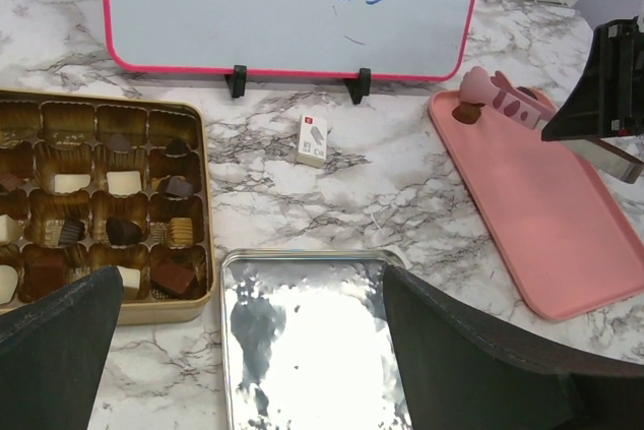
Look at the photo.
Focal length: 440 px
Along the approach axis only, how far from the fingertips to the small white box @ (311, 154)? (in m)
0.265
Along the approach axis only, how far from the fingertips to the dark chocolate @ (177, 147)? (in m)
0.231
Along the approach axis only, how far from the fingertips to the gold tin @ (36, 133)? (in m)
0.210
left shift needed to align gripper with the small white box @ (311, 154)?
No
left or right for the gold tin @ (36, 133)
left
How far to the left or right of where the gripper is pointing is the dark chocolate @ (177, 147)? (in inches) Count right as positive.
-3.1
